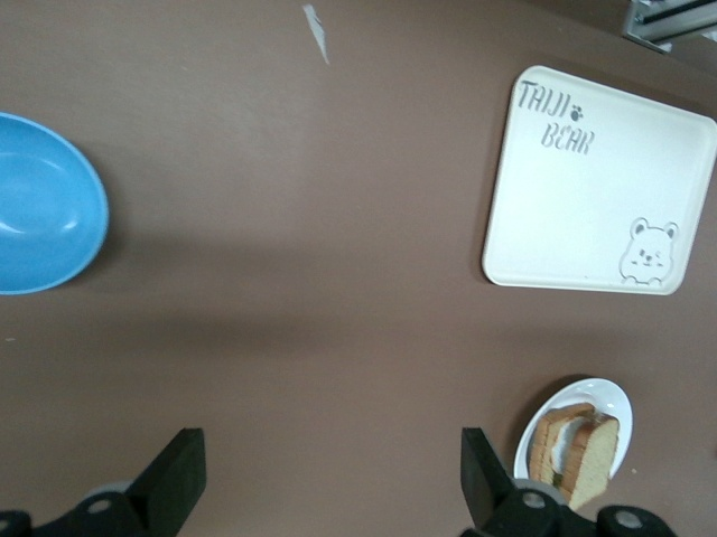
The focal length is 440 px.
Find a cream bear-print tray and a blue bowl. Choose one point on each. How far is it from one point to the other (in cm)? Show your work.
Cream bear-print tray: pixel (606, 168), depth ≈ 57.9 cm
Blue bowl: pixel (53, 200), depth ≈ 35.9 cm
Offset across the image ≈ 59.2 cm
Depth offset = 57.9 − 35.9 = 22.0 cm
Total distance = √(offset across the image² + depth offset²) = √(59.2² + 22.0²) = 63.2 cm
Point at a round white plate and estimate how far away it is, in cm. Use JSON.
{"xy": [603, 394], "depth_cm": 64.3}
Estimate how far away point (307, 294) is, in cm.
47.1
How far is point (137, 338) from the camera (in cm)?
41.8
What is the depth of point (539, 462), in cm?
60.1
